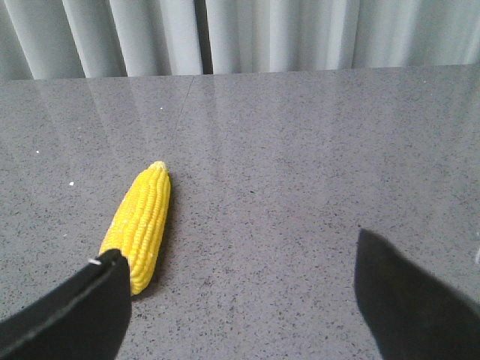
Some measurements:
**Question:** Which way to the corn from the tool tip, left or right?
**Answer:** left

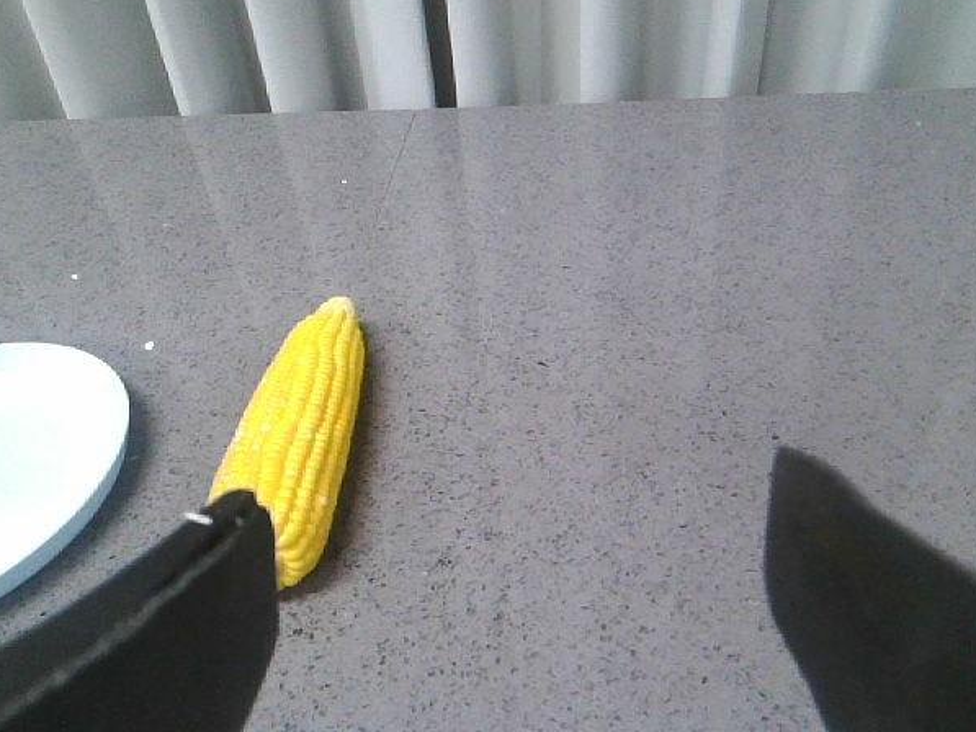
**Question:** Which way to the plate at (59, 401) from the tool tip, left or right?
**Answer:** left

